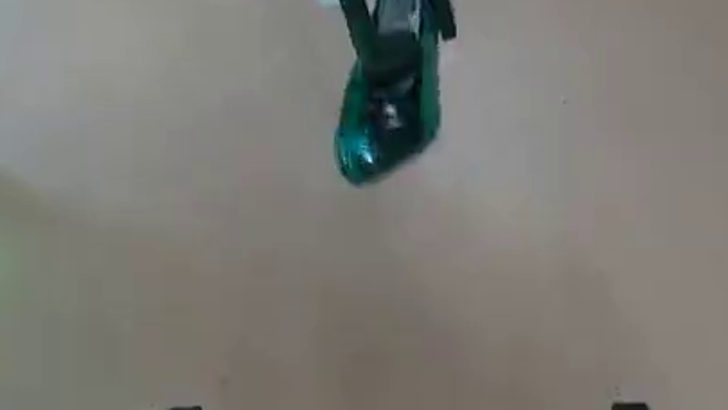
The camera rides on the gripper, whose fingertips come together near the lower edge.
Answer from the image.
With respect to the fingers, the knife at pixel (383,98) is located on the left.
